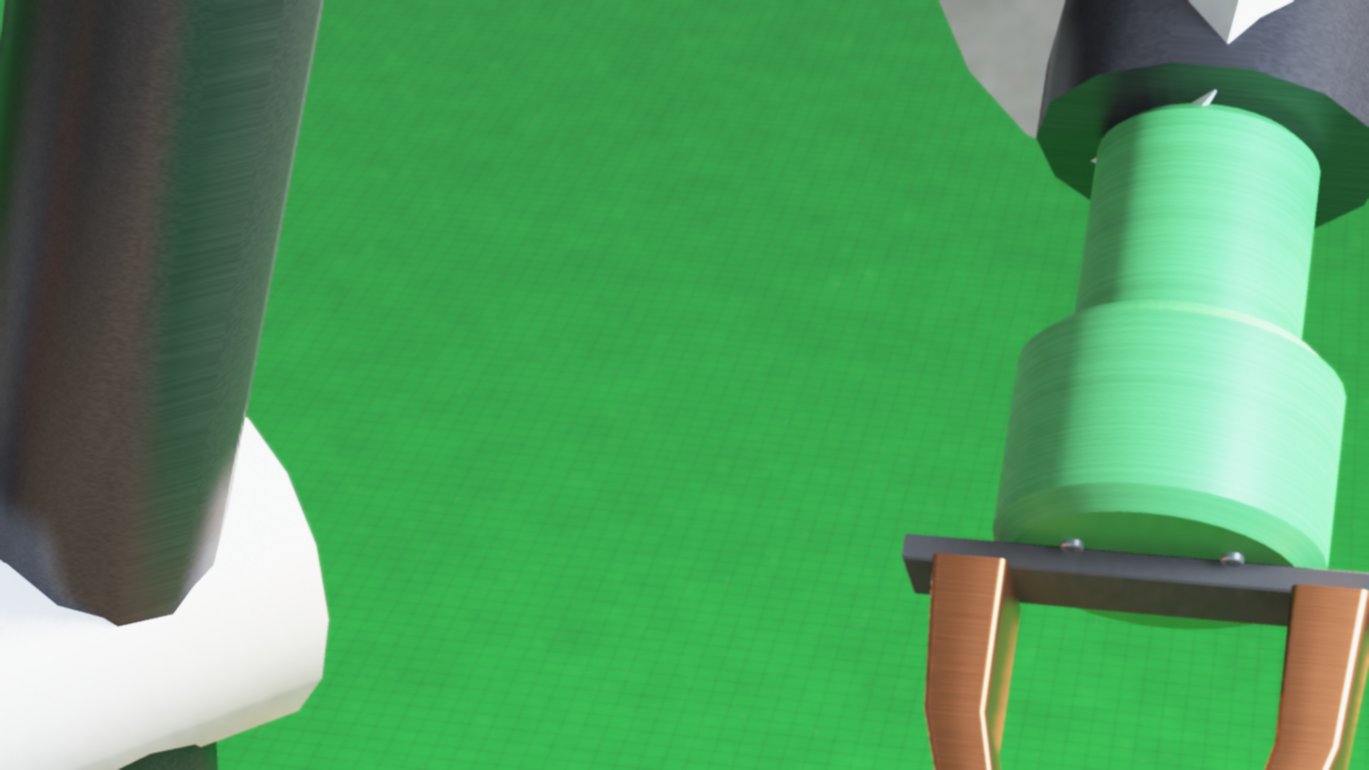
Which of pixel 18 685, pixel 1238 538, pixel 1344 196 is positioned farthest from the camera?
pixel 18 685

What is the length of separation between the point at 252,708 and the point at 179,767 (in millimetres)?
28

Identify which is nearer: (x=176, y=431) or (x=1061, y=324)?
(x=1061, y=324)

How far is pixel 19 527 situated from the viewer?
0.945 m

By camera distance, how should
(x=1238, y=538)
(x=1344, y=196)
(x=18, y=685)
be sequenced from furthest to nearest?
(x=18, y=685), (x=1344, y=196), (x=1238, y=538)

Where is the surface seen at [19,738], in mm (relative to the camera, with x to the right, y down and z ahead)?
(-185, 98, 956)

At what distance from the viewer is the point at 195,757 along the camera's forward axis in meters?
1.019

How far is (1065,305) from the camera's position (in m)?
3.155

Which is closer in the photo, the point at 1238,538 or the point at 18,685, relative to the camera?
the point at 1238,538

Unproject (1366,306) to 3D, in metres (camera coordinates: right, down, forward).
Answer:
(0.628, -0.072, 3.161)

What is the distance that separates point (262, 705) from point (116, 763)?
0.158 feet

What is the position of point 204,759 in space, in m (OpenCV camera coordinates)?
(-0.143, 0.112, 1.028)

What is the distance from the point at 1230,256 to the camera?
74.4 cm

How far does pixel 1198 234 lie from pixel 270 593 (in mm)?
355

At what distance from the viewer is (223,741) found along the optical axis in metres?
2.461

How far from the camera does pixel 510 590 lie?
8.738 ft

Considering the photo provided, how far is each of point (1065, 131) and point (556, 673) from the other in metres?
1.796

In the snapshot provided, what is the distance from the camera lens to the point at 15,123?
868mm

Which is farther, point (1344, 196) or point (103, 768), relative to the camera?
point (103, 768)

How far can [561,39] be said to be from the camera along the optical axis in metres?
3.777

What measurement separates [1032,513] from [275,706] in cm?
36.4

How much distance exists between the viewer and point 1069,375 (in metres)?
0.731

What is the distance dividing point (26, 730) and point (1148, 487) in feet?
1.244
